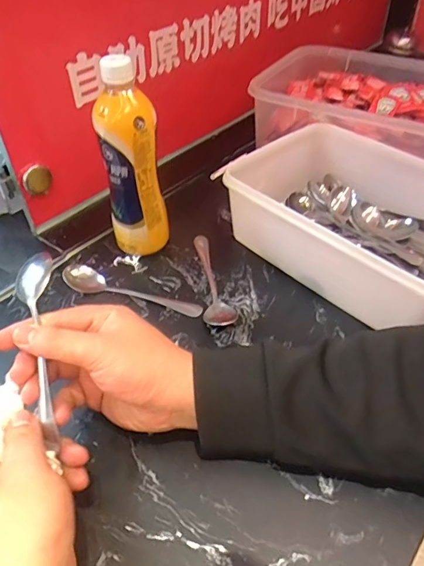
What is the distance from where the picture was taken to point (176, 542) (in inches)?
12.81

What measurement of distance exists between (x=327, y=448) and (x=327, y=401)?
3.4 centimetres

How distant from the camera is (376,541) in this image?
324 mm

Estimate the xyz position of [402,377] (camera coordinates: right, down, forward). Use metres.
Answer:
(0.140, 0.069, 0.329)

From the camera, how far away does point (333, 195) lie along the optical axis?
57.5 centimetres

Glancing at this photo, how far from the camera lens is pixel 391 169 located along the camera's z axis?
0.568 metres

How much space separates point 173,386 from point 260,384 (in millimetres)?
65

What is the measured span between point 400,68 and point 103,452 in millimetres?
781

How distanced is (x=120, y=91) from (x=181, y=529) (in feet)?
1.285

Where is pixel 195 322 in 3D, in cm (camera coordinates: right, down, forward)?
(-1.7, 4.3, 48.3)

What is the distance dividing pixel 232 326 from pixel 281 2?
648mm

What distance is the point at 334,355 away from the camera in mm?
349

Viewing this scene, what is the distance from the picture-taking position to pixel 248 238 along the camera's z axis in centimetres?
55.7

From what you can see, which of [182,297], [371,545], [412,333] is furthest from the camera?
[182,297]

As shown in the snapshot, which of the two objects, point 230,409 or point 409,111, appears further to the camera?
point 409,111

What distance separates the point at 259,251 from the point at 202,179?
0.195 meters

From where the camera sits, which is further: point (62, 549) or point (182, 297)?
point (182, 297)

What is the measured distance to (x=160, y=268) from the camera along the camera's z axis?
54.8 centimetres

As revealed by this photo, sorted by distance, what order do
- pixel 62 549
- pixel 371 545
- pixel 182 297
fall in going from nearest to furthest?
pixel 62 549 < pixel 371 545 < pixel 182 297

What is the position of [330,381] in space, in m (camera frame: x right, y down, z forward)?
(0.089, 0.074, 0.335)

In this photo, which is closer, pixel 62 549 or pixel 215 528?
pixel 62 549

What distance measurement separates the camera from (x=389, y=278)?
40.0cm

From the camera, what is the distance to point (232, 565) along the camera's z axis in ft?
1.029
